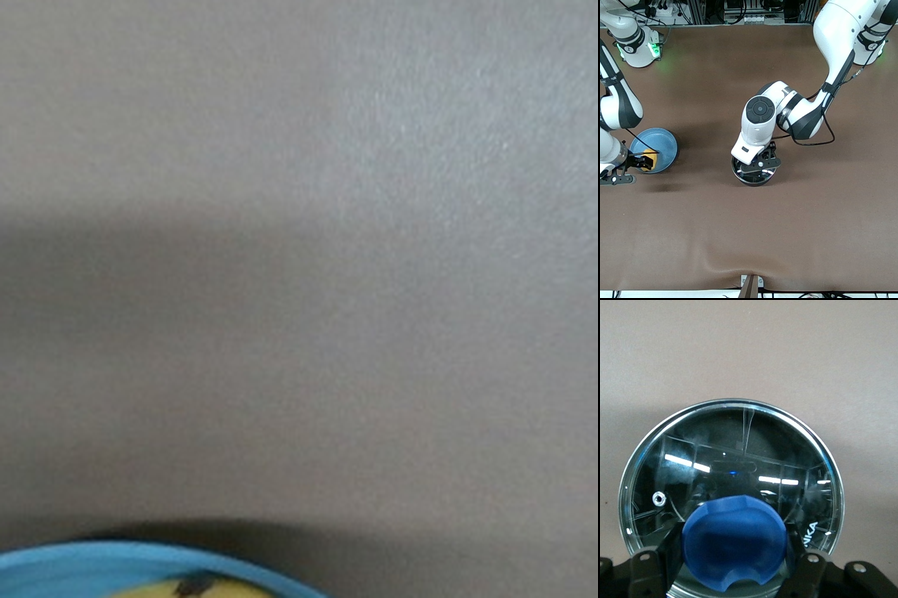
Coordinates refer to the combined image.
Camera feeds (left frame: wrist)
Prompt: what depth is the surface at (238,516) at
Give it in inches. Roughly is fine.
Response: ~9 inches

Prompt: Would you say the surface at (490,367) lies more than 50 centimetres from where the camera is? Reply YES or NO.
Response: NO

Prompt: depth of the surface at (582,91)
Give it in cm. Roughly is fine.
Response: ~21 centimetres

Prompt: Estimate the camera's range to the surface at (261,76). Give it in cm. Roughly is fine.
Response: ~21 centimetres

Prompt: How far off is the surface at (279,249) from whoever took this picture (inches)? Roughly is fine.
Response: ~8 inches

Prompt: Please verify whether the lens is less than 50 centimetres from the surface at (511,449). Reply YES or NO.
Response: YES

